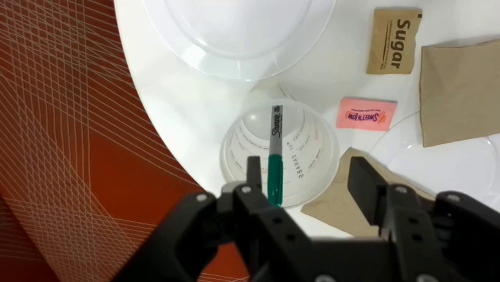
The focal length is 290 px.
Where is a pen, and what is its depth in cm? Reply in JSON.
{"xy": [275, 161], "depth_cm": 24.6}
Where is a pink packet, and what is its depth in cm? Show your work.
Pixel: (365, 114)
Edges: (338, 112), (392, 116)
Size in the image = √((392 − 338)² + (116 − 112)²) = 54 px
Real size ≈ 6.2 cm
Depth = focal length × real size ÷ size in the image = 290 × 6.2 ÷ 54 = 33.3 cm
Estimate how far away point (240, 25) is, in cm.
28.2
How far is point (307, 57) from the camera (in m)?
0.298
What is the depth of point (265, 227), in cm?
9.2
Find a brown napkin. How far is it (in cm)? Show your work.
Pixel: (461, 69)
Edges: (459, 46), (459, 140)
Size in the image = 140 − 46 = 94 px
Real size ≈ 10.3 cm
Depth = focal length × real size ÷ size in the image = 290 × 10.3 ÷ 94 = 31.8 cm
